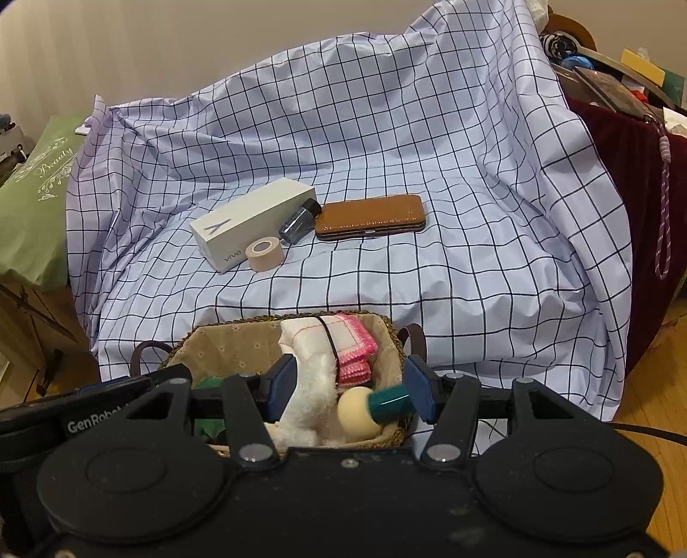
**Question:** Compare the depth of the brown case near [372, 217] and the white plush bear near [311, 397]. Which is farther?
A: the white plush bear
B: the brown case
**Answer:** B

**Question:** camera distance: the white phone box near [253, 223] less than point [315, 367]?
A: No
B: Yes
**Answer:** A

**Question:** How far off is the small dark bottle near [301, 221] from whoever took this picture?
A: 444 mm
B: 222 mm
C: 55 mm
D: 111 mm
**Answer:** A

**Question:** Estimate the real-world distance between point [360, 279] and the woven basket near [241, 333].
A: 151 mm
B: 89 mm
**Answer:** A

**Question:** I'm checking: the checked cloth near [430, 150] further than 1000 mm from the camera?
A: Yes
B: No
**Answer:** B

